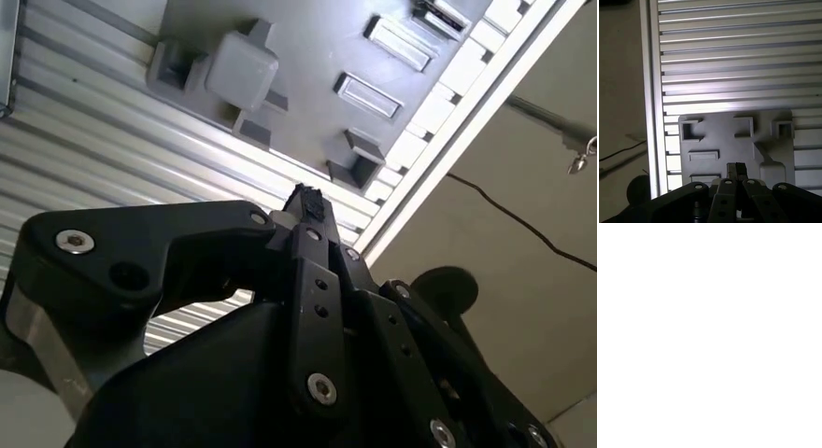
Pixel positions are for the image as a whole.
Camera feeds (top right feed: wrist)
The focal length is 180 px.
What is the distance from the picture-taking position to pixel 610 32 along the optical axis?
1.228 m

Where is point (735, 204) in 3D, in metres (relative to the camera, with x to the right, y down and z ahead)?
(0.013, 0.047, 0.092)

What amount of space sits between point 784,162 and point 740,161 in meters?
0.085

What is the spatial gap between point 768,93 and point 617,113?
114.4cm

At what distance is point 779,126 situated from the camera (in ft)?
1.066

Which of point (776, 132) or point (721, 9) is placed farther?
point (721, 9)

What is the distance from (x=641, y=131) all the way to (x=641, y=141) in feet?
0.202

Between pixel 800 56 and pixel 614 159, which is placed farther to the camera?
pixel 614 159

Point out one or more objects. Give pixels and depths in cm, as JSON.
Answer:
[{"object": "grey plastic tray", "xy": [725, 140], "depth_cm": 34.8}]

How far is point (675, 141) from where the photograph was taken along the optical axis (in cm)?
36.8

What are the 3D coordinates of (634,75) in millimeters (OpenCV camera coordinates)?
(-489, -232, 1212)

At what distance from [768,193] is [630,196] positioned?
134.0 cm

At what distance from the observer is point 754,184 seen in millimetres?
116

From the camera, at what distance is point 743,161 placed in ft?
1.133

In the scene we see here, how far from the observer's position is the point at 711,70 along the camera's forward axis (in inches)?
14.09

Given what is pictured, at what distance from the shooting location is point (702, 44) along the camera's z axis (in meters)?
0.357

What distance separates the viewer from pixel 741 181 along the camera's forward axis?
0.127 meters

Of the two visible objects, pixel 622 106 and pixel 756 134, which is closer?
pixel 756 134
